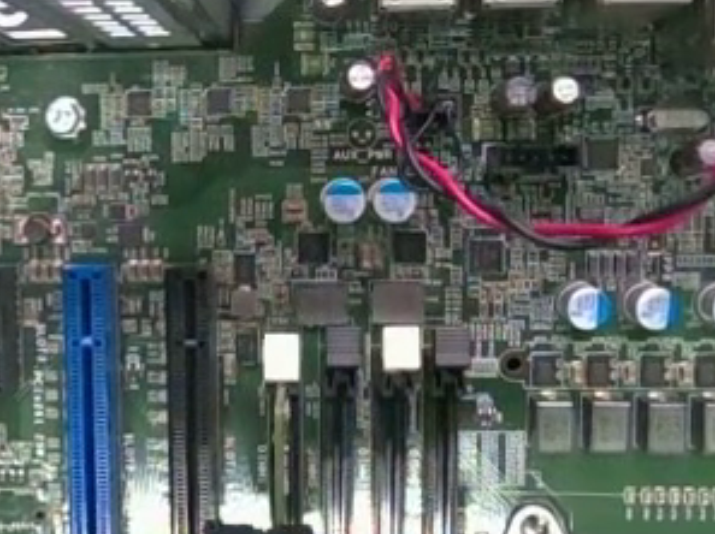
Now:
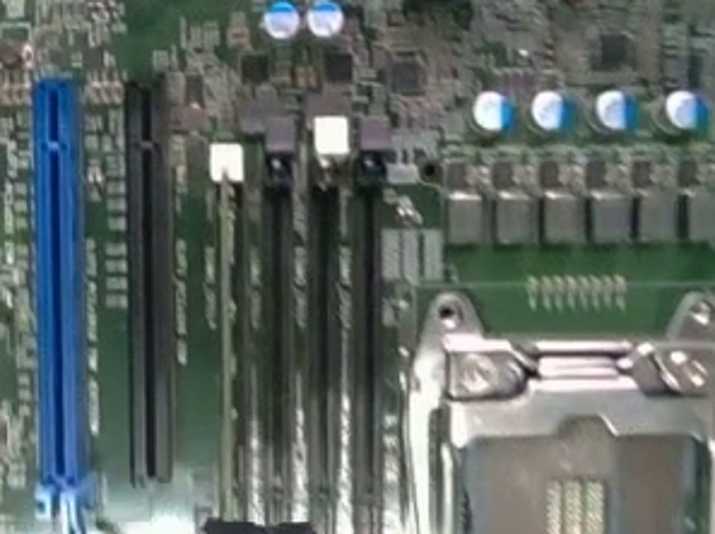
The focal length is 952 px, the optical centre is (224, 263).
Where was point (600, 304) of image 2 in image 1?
[709, 517]
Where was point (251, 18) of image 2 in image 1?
[309, 190]
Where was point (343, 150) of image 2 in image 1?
[414, 364]
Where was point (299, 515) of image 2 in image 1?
out of view
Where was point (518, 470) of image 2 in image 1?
out of view
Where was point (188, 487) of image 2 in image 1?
out of view
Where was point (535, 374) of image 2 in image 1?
out of view
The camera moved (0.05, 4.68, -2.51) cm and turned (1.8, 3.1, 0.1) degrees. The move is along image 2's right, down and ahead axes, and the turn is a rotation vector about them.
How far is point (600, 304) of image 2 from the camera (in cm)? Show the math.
Match in image 1: (709, 517)
Lens distortion: small
Without the rotation = (709, 517) rotated by (-1.8, -3.1, -0.1) degrees = (650, 542)
Parallax in y = 542 - 304 = 238 px
Pixels from centre = 542 - 263 = 279 px
Depth = (focal length * move down - pixels from centre * move ahead) / parallax = (952 * 4.68 - 279 * (-2.51)) / 238 = (4455.36 - (-700.29)) / 238 = 5155.65 / 238 = 21.7 cm
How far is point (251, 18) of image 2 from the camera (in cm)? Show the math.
Match in image 1: (309, 190)
Lens distortion: small
Without the rotation = (309, 190) rotated by (-1.8, -3.1, -0.1) degrees = (257, 220)
Parallax in y = 220 - 18 = 202 px
Pixels from centre = 220 - 263 = -43 px
Depth = (focal length * move down - pixels from centre * move ahead) / parallax = (952 * 4.68 - (-43) * (-2.51)) / 202 = (4455.36 - 107.93) / 202 = 4347.43 / 202 = 21.5 cm
